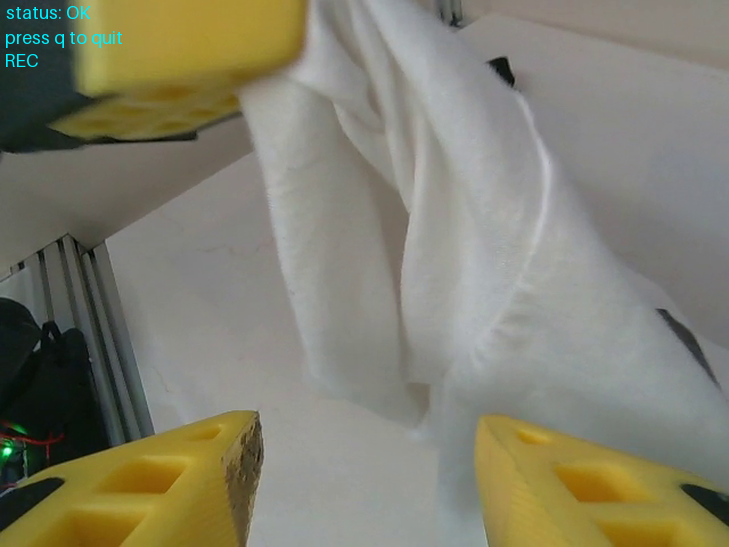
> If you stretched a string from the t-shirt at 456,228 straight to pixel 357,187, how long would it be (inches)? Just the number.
1.1
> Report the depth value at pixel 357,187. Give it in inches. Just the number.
4.1
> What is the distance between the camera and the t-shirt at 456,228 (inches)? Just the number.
4.4
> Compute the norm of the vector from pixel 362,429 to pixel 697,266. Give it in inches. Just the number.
11.7
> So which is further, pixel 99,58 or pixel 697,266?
pixel 697,266
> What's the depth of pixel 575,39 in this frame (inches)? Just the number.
24.0
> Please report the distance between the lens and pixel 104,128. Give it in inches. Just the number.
3.7
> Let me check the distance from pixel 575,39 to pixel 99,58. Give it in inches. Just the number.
27.4
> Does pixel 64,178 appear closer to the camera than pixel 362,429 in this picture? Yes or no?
No
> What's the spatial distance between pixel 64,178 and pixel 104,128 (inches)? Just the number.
24.9
